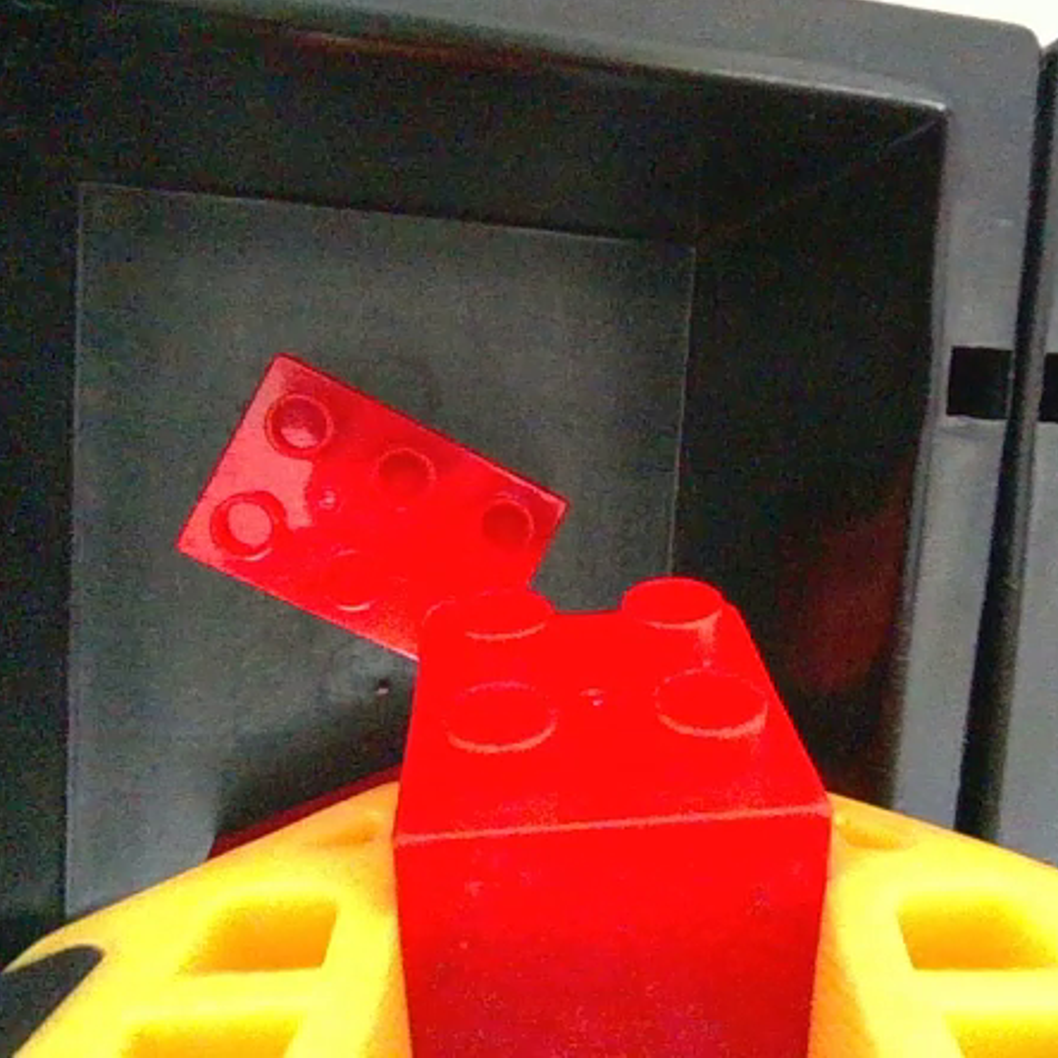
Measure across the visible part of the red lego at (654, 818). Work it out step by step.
Physical size ≈ 3.0 cm
Edges: (396, 818), (828, 818)
Size in pixels = 828 - 396 = 432 px
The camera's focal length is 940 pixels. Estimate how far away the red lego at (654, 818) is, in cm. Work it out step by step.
Depth = focal length × physical size / size in pixels = 940 × 3.0 / 432 = 6.5 cm
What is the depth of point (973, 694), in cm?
9.8
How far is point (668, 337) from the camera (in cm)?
16.2
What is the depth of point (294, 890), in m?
0.070
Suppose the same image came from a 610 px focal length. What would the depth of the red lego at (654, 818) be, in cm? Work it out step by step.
Depth = focal length × physical size / size in pixels = 610 × 3.0 / 432 = 4.2 cm
